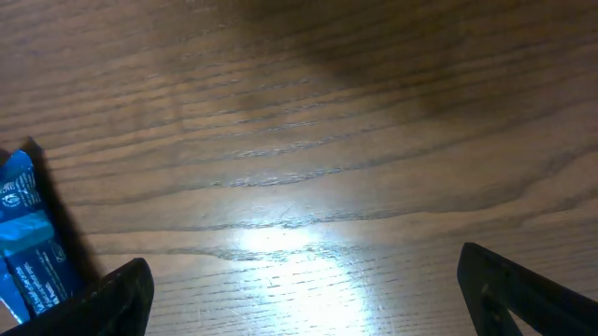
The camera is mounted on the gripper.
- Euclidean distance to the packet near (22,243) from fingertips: 16.9 centimeters.
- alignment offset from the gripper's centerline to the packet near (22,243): 15.3 centimeters to the left / 3.7 centimeters down.
